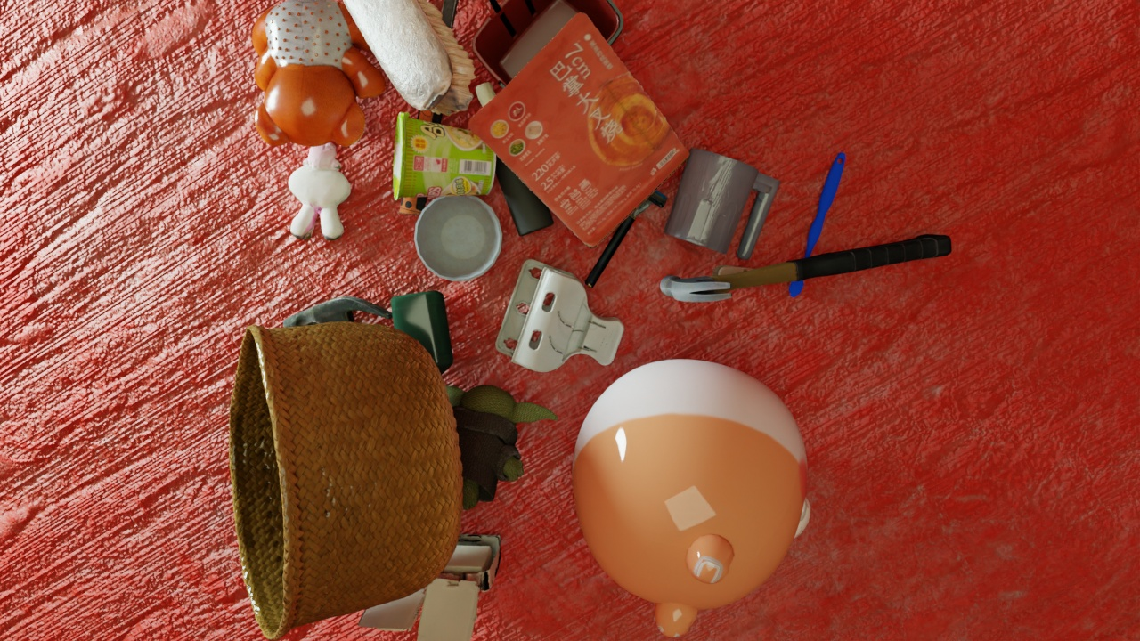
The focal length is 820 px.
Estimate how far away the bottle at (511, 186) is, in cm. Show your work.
Edge pixels: (477, 85), (537, 230)
Actual size parallel to the image plane ≈ 18.8 cm
Apparent size = √((537 − 477)² + (230 − 85)²) = 157 px
Distance = focal length × actual size ÷ apparent size = 820 × 18.8 ÷ 157 = 98.2 cm
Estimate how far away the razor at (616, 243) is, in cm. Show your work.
Edge pixels: (661, 192), (584, 281)
Actual size parallel to the image plane ≈ 14.5 cm
Apparent size = √((661 − 584)² + (281 − 192)²) = 118 px
Distance = focal length × actual size ÷ apparent size = 820 × 14.5 ÷ 118 = 100.8 cm
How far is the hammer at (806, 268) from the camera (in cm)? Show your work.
Edge pixels: (663, 293), (950, 246)
Actual size parallel to the image plane ≈ 33.4 cm
Apparent size = √((950 − 663)² + (293 − 246)²) = 291 px
Distance = focal length × actual size ÷ apparent size = 820 × 33.4 ÷ 291 = 94.1 cm
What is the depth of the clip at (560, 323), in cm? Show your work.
Edge pixels: (507, 306), (618, 347)
Actual size parallel to the image plane ≈ 14.3 cm
Apparent size = √((618 − 507)² + (347 − 306)²) = 118 px
Distance = focal length × actual size ÷ apparent size = 820 × 14.3 ÷ 118 = 99.4 cm
